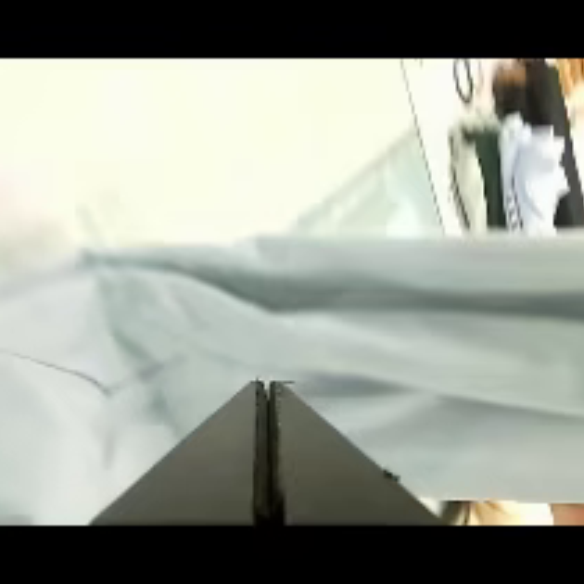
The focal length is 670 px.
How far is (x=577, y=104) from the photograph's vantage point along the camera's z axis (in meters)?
1.181

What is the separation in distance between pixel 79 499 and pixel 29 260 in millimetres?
117

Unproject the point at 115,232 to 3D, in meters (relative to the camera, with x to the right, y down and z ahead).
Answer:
(-0.090, -0.030, 0.338)

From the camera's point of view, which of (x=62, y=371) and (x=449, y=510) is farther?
(x=449, y=510)

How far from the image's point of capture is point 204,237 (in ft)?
1.291

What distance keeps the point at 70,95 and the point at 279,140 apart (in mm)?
174

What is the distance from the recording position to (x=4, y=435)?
0.941 ft

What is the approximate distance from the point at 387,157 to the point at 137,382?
348mm

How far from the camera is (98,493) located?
32.6 centimetres

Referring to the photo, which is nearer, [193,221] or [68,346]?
[68,346]

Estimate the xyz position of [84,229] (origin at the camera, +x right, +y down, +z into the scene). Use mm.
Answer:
(-101, -30, 323)

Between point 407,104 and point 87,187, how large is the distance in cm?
39.9

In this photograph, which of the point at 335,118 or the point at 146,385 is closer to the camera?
the point at 146,385

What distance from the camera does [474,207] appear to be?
0.763 meters

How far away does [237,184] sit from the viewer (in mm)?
421

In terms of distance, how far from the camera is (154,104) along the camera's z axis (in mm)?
360

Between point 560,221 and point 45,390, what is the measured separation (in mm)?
795

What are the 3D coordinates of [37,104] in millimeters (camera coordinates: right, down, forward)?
(-115, -85, 300)

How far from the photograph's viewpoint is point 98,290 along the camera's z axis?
0.329 meters

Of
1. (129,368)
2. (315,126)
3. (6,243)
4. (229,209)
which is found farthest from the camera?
(315,126)

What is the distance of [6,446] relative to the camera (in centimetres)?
28.8

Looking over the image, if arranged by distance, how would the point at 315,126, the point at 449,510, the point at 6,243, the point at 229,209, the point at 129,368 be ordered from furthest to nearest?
the point at 449,510 > the point at 315,126 > the point at 229,209 > the point at 129,368 > the point at 6,243

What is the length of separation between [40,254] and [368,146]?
13.34 inches
